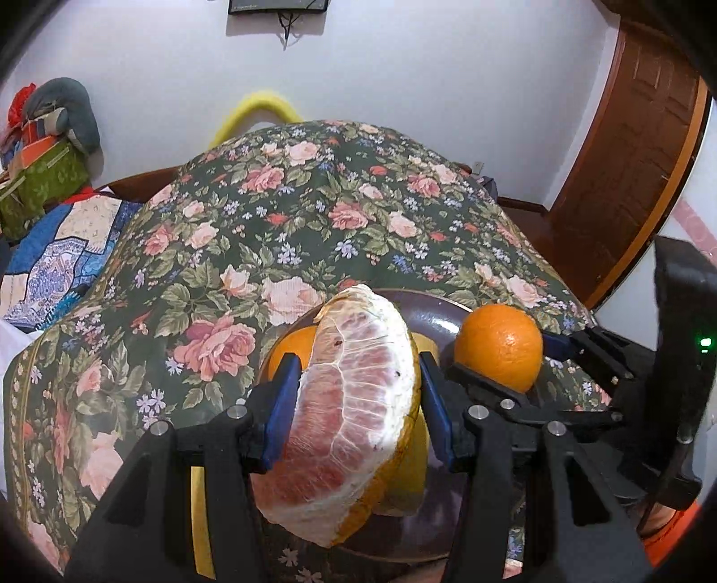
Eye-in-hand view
(1) Not the pixel distance, the real one: how far is the surface at (x=344, y=382) from the surface at (x=384, y=242)?
Solution: 225 mm
(2) Not the pixel distance, the real one: how far is the surface at (x=430, y=228) from the surface at (x=582, y=288)?
Solution: 1713 mm
(3) Not the pixel distance, the real one: how far is the surface at (x=447, y=172) from the surface at (x=534, y=217)?
Solution: 1870 mm
(4) What depth does the camera see the surface at (x=534, y=217) at?
Solution: 1821 mm
